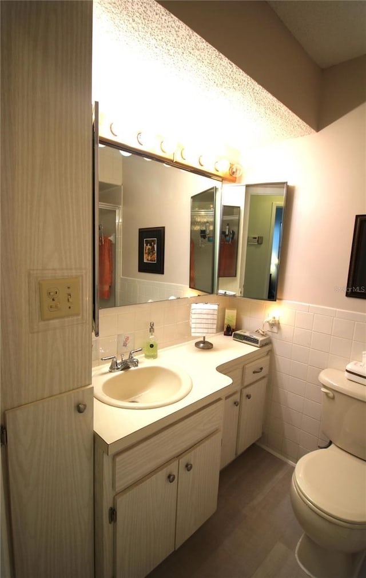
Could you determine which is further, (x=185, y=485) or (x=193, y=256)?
(x=193, y=256)

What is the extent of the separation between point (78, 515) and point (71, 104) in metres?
1.31

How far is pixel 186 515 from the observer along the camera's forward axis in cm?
120

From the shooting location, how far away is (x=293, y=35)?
1344mm

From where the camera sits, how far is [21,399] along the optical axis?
29.6 inches

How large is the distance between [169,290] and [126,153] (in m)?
0.83

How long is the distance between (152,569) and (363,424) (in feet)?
3.99

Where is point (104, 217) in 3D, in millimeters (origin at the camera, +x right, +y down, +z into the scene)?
(-402, -367, 1341)

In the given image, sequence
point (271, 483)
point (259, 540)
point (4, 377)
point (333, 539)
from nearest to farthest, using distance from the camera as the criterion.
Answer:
point (4, 377)
point (333, 539)
point (259, 540)
point (271, 483)

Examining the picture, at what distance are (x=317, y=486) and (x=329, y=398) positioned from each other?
48cm

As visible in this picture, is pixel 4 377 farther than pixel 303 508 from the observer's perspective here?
No

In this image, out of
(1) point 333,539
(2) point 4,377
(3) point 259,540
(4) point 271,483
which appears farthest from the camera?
(4) point 271,483

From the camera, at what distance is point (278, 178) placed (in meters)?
1.83

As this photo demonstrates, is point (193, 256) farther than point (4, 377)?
Yes

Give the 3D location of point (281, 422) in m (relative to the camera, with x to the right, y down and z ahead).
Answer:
(0.72, 0.98, 1.92)

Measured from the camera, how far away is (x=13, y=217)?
0.69 metres

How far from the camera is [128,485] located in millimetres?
949

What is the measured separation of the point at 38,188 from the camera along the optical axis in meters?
0.71

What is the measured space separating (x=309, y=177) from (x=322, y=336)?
1.03 metres

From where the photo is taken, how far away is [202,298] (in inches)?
77.5

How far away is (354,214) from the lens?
1528 millimetres

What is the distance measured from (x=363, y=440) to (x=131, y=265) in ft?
5.10

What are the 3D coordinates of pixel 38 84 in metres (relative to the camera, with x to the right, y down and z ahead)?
(-0.38, -0.53, 0.68)
